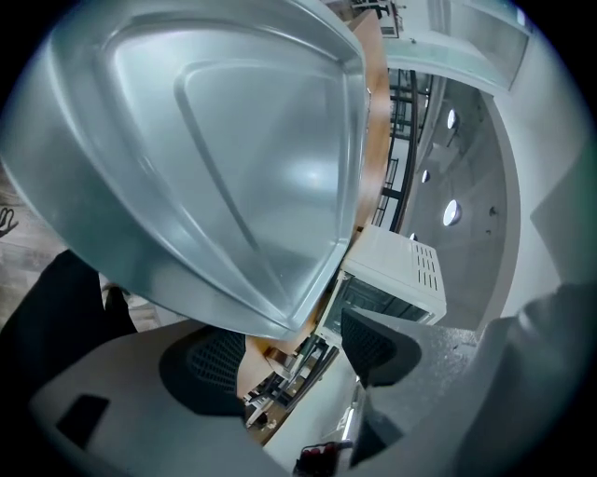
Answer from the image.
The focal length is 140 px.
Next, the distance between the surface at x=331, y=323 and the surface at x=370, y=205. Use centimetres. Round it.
50 cm

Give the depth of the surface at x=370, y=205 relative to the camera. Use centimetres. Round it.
55 cm

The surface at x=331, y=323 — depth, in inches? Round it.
18 in

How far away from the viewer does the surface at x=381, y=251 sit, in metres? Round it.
0.34 m

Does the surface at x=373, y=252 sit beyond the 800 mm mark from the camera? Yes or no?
no

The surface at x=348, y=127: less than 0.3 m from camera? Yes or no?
yes

